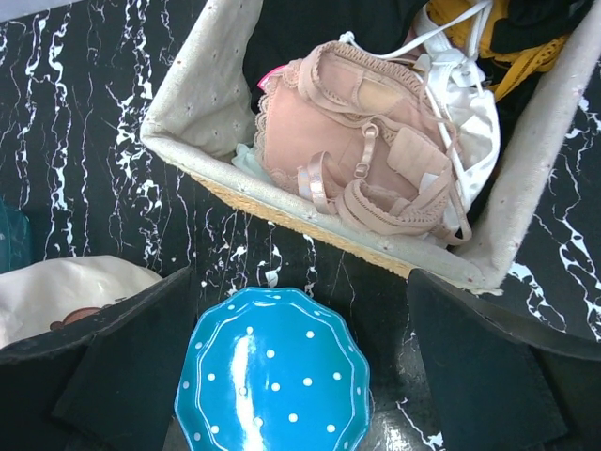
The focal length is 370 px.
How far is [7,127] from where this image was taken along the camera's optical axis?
0.52 metres

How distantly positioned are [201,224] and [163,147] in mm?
190

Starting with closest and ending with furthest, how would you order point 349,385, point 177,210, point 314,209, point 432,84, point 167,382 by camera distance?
point 167,382 < point 314,209 < point 432,84 < point 349,385 < point 177,210

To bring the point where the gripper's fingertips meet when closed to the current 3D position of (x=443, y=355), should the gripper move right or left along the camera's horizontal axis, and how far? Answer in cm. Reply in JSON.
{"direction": "right", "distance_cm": 4.4}

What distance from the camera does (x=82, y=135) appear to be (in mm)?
493

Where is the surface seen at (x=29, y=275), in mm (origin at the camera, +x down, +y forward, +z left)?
(41, 324, 245)

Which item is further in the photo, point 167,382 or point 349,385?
point 349,385

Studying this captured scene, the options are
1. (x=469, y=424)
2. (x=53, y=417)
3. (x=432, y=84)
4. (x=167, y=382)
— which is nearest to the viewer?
(x=53, y=417)

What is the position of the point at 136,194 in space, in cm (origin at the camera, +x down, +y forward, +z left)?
(-4.4, 45.7, 20.9)

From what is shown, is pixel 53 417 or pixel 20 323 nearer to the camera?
pixel 53 417

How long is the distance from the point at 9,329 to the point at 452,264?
32.0 centimetres

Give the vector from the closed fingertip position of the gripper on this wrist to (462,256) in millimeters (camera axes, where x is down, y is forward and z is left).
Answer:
(-3, 80, -101)

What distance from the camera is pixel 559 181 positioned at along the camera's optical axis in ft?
1.19

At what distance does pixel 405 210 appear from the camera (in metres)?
0.21

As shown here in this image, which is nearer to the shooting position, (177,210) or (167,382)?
(167,382)

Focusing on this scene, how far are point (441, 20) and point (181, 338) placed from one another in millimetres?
287

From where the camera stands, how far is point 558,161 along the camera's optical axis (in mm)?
367

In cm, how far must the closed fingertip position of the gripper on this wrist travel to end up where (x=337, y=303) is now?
24.3

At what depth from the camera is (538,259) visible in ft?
1.16

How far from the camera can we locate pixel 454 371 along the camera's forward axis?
0.10m

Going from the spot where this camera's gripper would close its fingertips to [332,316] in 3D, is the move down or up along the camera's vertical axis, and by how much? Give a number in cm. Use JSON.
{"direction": "down", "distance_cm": 6.4}

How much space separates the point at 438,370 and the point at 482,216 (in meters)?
0.16

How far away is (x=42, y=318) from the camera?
30.8cm

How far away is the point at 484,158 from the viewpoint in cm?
24.0

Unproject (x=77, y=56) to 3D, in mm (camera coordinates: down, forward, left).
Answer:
(-249, 524, 327)

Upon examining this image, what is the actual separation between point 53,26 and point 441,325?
2.256 ft

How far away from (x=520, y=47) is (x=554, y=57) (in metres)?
0.02
